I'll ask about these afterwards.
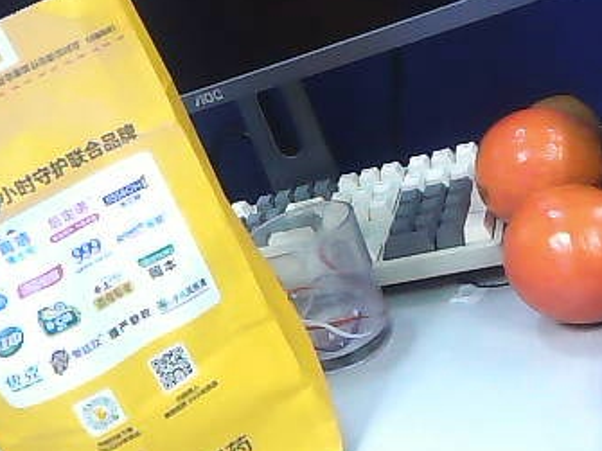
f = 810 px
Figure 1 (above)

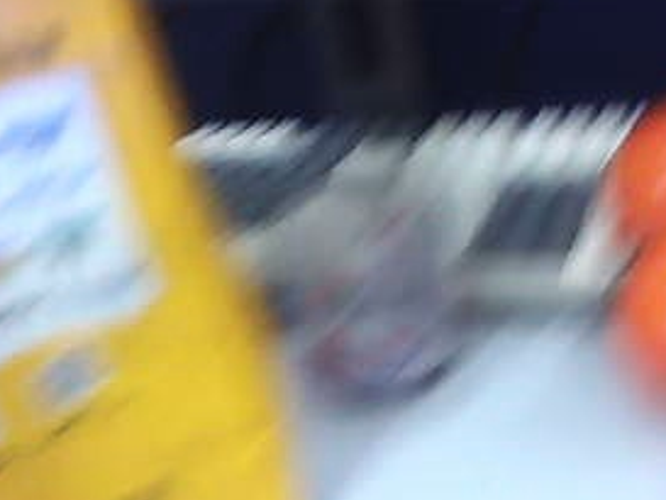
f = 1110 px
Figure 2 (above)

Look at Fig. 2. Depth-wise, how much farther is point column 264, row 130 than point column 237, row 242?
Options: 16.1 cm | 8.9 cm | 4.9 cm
16.1 cm
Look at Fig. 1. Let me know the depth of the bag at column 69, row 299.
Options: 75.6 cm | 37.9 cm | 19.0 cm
37.9 cm
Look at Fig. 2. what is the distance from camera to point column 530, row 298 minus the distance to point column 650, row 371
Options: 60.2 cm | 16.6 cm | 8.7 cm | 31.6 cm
8.7 cm
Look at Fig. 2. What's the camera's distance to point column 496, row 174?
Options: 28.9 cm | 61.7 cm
61.7 cm
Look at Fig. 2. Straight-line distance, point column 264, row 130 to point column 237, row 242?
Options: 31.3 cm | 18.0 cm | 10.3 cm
18.0 cm
